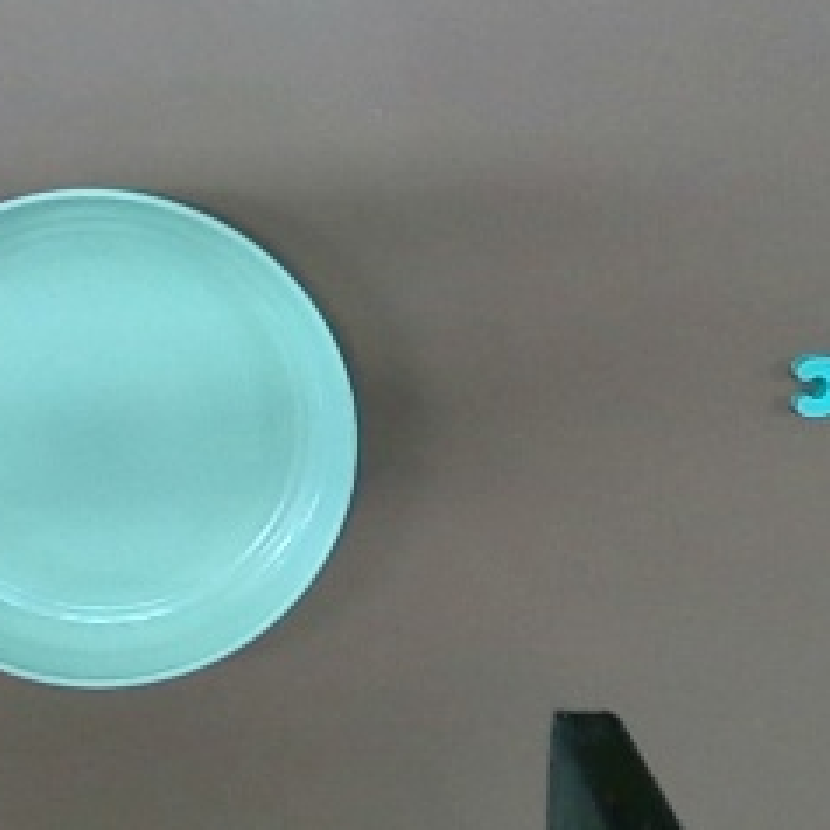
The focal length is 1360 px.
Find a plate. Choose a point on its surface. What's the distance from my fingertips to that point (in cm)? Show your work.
Where the fingertips would meet: pixel (153, 742), depth ≈ 16.4 cm
Plate: pixel (92, 404), depth ≈ 52.9 cm
Forward = object depth - fingertip depth = 52.9 - 16.4 = 36.5 cm
Right of the fingertips ≈ -4.6 cm
Down from the fingertips ≈ 0.6 cm
Straight-line distance = sqrt(forward^2 + right^2 + down^2) = sqrt(36.5^2 + (-4.6)^2 + 0.6^2) = 36.8 cm
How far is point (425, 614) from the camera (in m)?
0.554
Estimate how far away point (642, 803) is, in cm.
12.7
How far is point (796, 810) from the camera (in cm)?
57.4
